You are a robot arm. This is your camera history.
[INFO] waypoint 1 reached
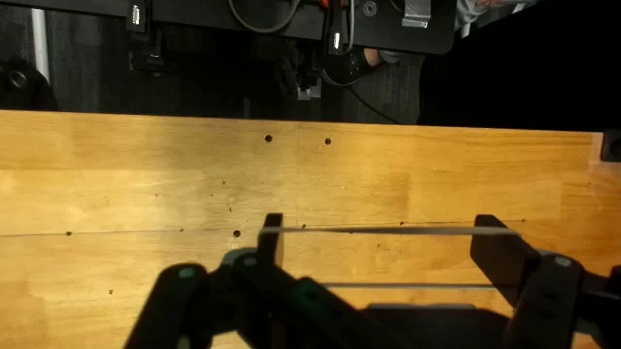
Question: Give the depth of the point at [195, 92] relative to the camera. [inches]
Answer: 51.4

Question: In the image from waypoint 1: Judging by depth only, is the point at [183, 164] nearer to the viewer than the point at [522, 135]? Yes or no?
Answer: Yes

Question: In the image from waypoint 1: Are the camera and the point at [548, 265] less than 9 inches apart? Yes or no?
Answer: Yes

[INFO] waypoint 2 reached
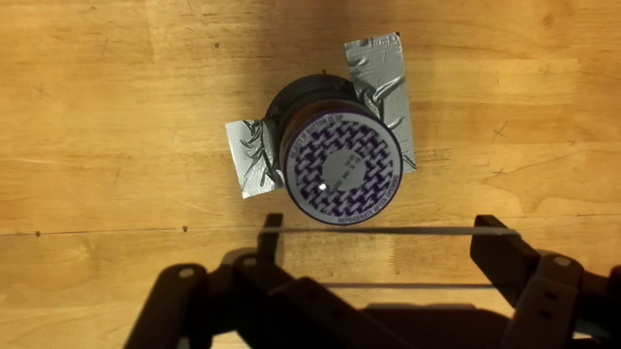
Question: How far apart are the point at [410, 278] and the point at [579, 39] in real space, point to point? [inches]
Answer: 10.4

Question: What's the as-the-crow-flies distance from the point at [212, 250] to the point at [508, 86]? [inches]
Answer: 12.2

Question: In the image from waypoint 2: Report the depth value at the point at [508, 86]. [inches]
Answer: 12.5

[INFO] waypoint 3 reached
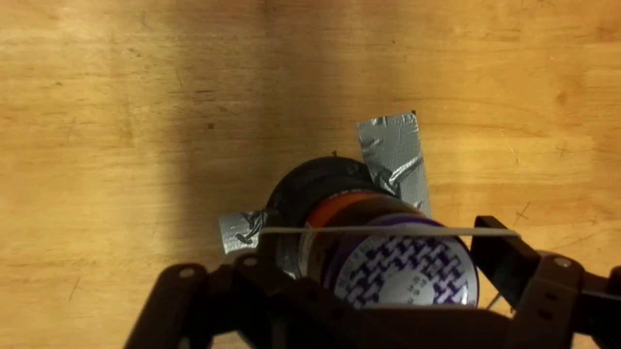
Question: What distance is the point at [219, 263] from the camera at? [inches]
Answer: 10.4

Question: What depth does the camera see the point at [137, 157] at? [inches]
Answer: 9.7

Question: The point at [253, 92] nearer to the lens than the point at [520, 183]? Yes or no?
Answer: Yes

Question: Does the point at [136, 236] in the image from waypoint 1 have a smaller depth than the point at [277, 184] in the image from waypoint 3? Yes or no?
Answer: No

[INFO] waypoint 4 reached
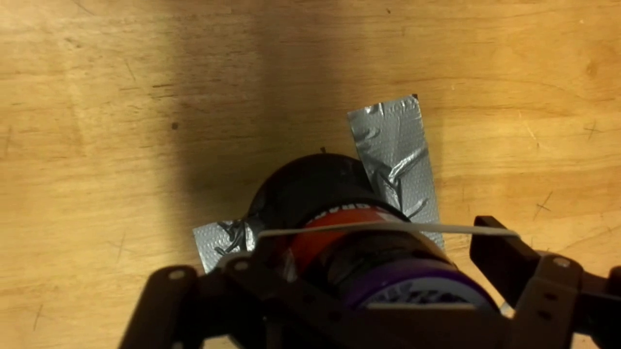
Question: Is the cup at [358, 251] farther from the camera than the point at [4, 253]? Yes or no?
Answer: No

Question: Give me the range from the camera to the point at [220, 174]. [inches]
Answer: 8.8

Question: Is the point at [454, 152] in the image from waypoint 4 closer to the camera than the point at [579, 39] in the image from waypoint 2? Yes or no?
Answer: Yes

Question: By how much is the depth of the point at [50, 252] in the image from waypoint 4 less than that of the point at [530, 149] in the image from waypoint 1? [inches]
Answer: 13.7

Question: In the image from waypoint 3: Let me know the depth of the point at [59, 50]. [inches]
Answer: 9.1

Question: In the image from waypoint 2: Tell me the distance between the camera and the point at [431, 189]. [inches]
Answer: 13.4

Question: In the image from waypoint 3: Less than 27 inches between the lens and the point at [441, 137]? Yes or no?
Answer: Yes

